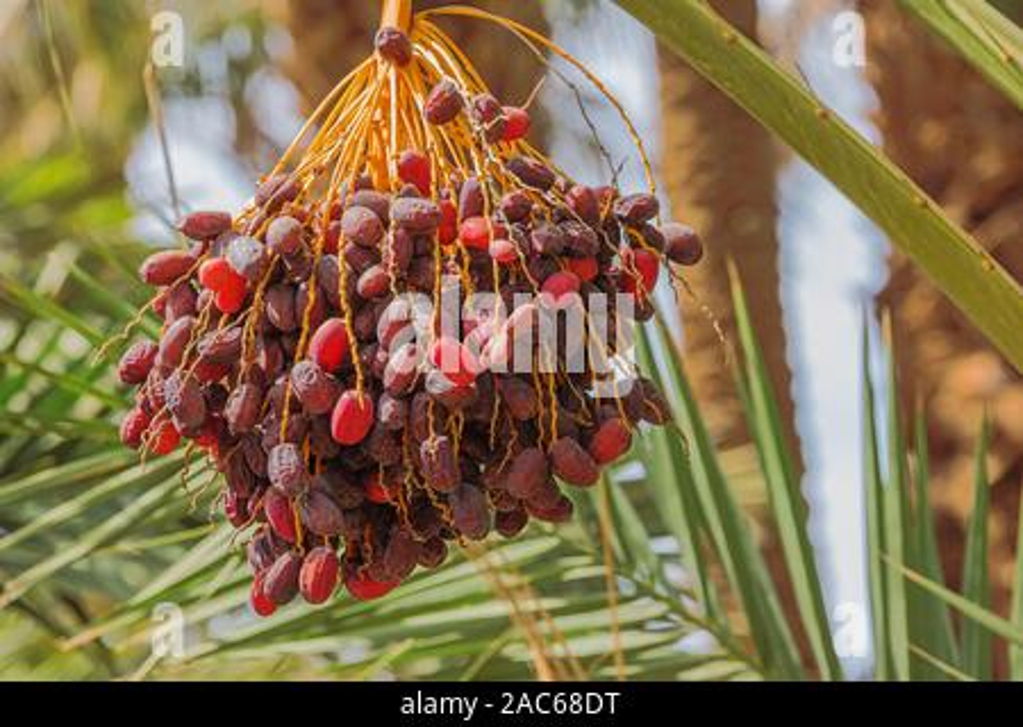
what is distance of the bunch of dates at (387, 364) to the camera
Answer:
About 193cm
